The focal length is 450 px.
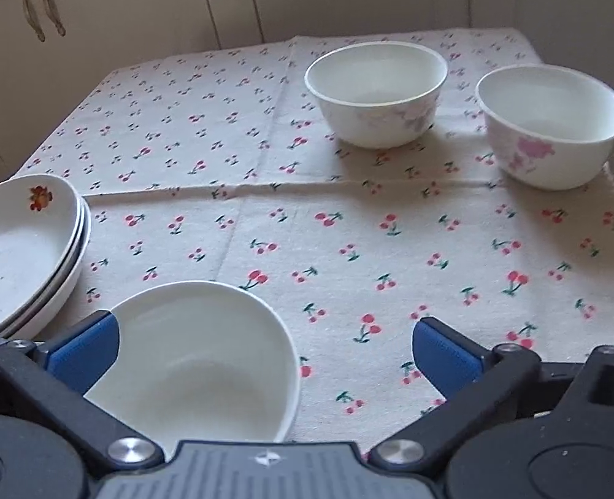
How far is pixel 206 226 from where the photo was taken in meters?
0.316

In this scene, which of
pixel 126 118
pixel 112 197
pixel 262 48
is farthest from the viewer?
pixel 262 48

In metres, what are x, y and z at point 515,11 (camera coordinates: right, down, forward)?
(0.377, -0.404, 0.664)

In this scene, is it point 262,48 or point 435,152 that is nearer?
point 435,152

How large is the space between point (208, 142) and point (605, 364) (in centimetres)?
37.6

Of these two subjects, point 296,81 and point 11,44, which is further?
point 11,44

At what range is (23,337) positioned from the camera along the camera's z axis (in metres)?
0.233

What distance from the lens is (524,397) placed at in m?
0.080

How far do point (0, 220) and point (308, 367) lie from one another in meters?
0.297

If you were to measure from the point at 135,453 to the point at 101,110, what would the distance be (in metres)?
0.529

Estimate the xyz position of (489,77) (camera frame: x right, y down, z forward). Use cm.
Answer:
(13.6, -12.2, 29.8)

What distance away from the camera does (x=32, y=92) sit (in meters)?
0.909

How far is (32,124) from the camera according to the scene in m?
0.980

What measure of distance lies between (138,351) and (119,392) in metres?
0.022

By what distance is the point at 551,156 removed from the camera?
24.5 cm

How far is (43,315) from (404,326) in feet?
0.687

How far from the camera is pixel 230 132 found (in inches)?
15.91

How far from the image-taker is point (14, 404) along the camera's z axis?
70 mm

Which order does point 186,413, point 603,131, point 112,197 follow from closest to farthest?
point 186,413, point 603,131, point 112,197

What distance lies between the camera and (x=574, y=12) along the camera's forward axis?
0.637m

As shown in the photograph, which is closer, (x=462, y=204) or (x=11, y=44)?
(x=462, y=204)

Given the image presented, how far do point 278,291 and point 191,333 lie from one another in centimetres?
8.3

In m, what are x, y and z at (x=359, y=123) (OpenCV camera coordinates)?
(0.038, -0.088, 0.313)
